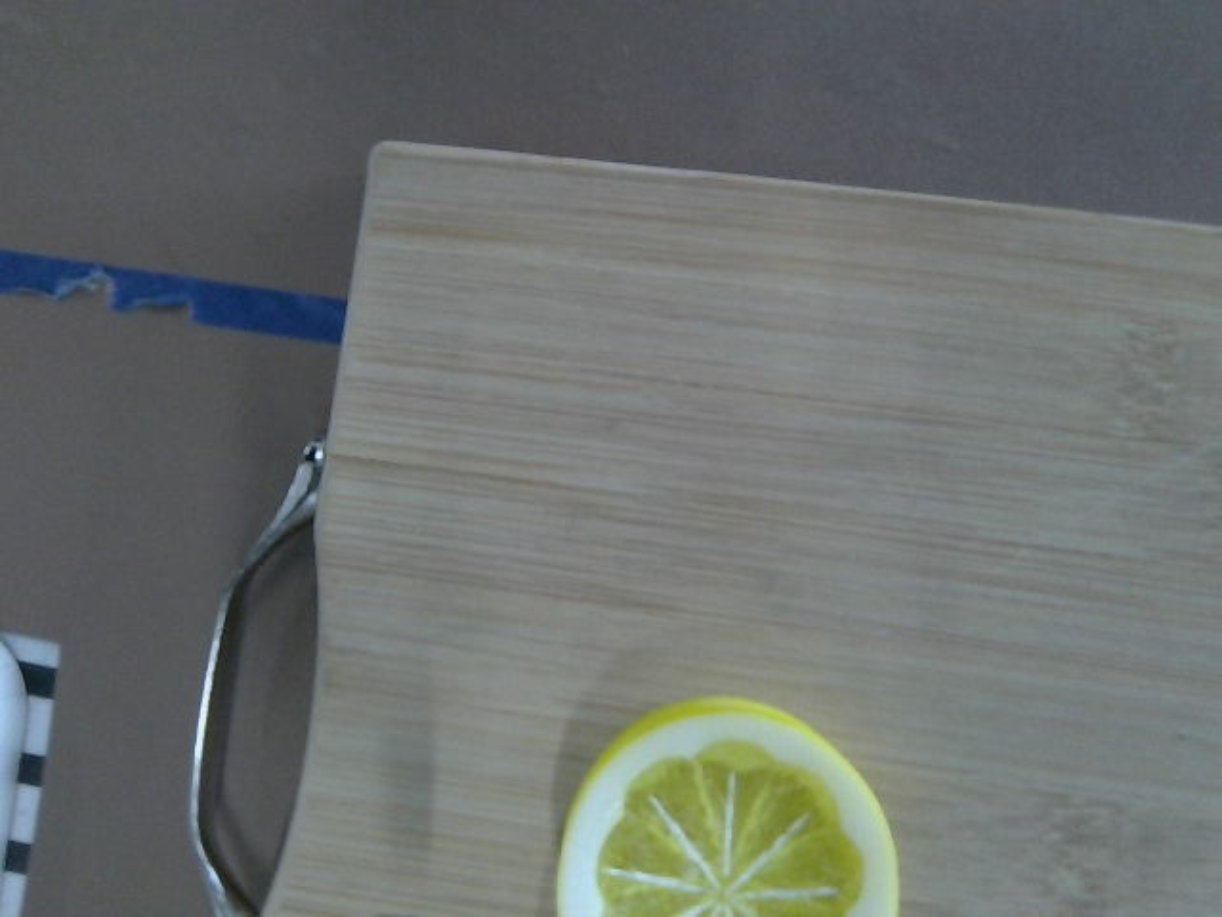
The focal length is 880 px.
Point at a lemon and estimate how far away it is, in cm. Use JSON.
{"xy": [718, 810], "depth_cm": 16.0}
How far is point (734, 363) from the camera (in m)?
0.178
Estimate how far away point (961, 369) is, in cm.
17.6
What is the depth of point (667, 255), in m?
0.180
